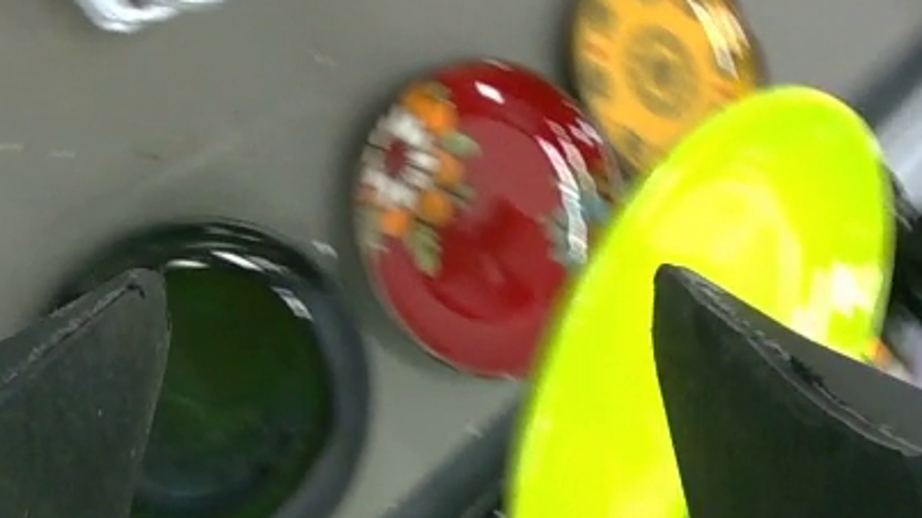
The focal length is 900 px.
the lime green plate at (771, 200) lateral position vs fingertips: 9.6 cm to the right
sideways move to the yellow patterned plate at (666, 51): 15.7 cm to the right
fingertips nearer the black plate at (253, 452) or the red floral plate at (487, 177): the black plate
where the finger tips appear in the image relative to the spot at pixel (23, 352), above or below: above
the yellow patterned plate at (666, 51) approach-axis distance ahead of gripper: 32.4 cm
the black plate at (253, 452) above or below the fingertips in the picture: below
